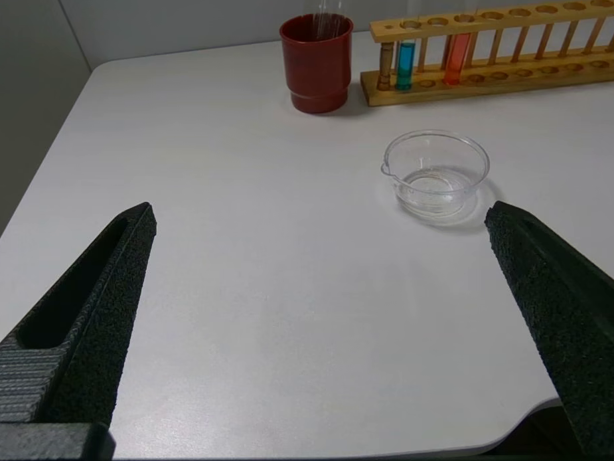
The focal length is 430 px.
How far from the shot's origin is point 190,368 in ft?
0.985

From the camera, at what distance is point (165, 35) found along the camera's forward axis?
0.660 meters

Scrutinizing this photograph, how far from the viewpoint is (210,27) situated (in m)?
0.657

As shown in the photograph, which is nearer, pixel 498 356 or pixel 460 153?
pixel 498 356

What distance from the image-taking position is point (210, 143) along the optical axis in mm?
490

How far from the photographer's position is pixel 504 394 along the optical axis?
0.904 feet

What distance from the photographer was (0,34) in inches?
25.06

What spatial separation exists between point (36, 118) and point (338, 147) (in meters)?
0.610

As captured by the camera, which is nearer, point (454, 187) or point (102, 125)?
point (454, 187)

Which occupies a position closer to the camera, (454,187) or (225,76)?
(454,187)

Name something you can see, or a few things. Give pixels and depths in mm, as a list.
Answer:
- container (435,172): 424 mm

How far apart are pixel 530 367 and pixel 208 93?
487 mm

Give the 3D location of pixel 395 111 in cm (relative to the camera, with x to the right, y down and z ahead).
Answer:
(10.3, -13.9, 50.8)

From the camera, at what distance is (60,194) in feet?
1.468

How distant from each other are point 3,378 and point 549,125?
1.726 ft

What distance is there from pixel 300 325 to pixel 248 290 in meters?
0.053

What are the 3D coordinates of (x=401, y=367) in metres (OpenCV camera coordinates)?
(0.063, 0.093, 0.292)

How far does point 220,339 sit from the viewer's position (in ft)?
1.035
